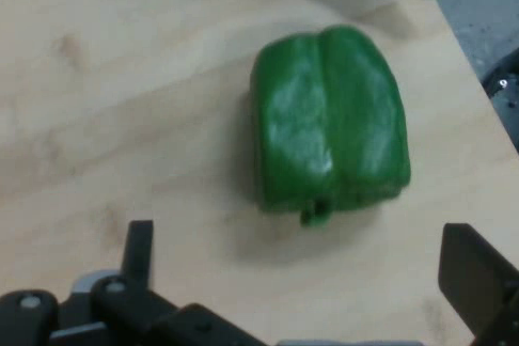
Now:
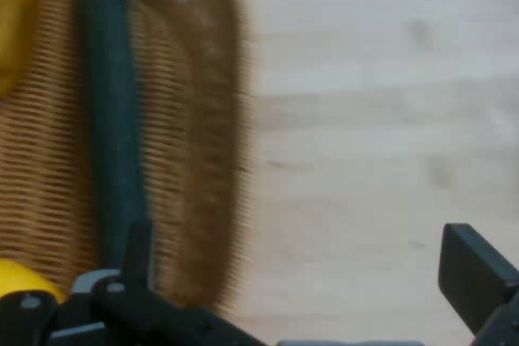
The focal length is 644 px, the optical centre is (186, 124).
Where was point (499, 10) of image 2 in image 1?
[159, 0]
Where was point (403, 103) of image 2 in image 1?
[59, 150]
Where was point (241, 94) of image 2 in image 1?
out of view
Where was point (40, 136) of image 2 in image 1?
out of view
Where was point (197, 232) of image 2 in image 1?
out of view
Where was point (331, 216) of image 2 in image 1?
out of view
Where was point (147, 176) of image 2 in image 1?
out of view
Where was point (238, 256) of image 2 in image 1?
out of view
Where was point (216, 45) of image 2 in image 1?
out of view
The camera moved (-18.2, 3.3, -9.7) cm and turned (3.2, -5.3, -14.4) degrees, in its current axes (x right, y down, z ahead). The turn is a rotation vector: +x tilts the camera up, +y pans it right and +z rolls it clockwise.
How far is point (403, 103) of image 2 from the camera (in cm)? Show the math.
Match in image 1: (59, 150)
Lens distortion: small
Without the rotation = (59, 150) rotated by (-3.2, 5.3, 14.4) degrees = (112, 160)
Disparity in x = 112 - 403 = -291 px
Pixels from centre = 112 - 186 = -74 px
Depth = (focal length * move right - pixels from centre * move ahead) / disparity = (644 * (-18.2) - (-74) * (-9.7)) / (-291) = (-11720.8 - 717.8) / (-291) = -12438.6 / (-291) = 42.7 cm
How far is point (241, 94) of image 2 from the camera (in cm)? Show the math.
Match in image 1: out of view, so can't triangulate
Depth ≈ 38.3 cm
